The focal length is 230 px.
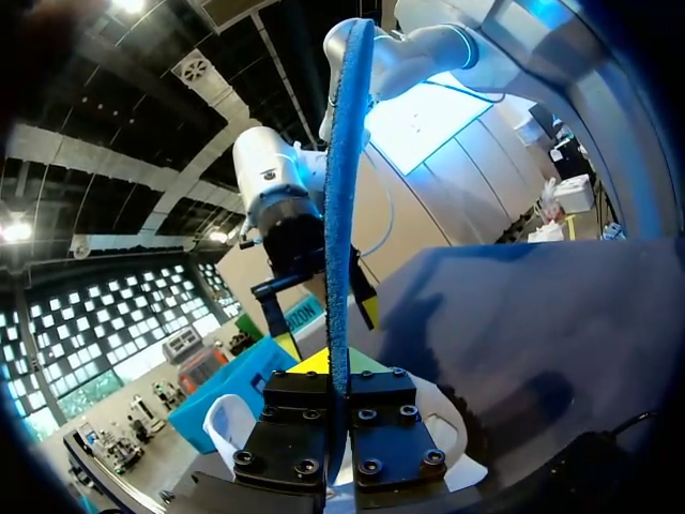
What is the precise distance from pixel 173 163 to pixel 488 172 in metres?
6.372

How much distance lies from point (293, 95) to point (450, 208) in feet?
17.433

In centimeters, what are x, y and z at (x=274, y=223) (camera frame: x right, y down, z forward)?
(-6.3, -3.7, 20.7)

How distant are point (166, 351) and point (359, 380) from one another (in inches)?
133.85

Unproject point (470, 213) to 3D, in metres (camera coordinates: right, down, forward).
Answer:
(1.326, -0.499, 2.002)

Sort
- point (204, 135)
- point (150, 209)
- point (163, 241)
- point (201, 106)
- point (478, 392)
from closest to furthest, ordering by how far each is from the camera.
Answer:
point (478, 392) → point (201, 106) → point (204, 135) → point (150, 209) → point (163, 241)

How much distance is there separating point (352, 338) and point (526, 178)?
2.711m

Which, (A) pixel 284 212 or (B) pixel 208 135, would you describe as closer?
(A) pixel 284 212

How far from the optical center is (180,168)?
445.8 cm

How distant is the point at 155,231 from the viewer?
5.493 m

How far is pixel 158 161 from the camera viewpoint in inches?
146.56

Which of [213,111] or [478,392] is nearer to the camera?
[478,392]

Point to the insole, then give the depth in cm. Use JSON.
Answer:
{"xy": [343, 193], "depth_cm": 6.0}

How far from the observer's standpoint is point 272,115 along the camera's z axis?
5038 millimetres

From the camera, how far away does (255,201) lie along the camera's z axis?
0.275m

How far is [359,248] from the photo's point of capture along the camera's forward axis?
2223 millimetres

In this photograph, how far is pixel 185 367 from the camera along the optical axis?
2.208 meters

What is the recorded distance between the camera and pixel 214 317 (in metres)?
7.335
